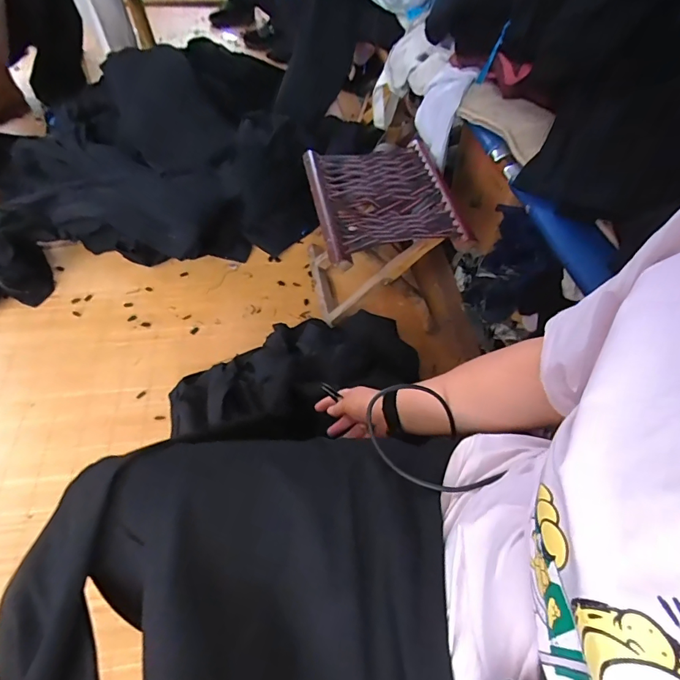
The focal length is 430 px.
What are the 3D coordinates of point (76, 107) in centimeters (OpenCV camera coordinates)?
(-74.1, -65.3, 120.7)

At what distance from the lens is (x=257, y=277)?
1.145 metres

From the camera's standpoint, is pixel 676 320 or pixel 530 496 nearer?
pixel 676 320

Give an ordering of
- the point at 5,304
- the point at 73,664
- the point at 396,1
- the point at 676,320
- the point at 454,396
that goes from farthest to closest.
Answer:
the point at 396,1
the point at 5,304
the point at 454,396
the point at 73,664
the point at 676,320

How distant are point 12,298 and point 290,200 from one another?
2.386 feet

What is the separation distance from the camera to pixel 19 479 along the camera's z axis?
0.800 meters

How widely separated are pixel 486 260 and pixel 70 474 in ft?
3.564

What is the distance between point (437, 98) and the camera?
96.1 centimetres

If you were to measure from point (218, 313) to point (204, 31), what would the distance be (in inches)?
77.94

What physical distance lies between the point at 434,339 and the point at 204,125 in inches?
36.41

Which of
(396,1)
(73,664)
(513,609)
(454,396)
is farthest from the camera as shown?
(396,1)

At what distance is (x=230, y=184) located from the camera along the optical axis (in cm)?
109.7

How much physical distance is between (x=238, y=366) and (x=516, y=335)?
67.4 cm

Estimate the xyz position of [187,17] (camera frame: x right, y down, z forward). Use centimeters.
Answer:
(-81.2, -172.0, 229.2)

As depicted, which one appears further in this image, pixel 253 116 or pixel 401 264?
pixel 253 116

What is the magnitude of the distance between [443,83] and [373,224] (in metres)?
0.380

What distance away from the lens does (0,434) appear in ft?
2.788

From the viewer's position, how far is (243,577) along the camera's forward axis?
0.329 meters

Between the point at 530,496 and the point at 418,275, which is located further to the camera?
the point at 418,275

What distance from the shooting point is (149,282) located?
1.120 metres

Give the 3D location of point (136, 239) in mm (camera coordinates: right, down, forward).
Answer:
(-485, -240, 1023)

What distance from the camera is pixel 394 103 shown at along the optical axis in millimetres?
1339

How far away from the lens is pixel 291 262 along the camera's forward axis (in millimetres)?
1182
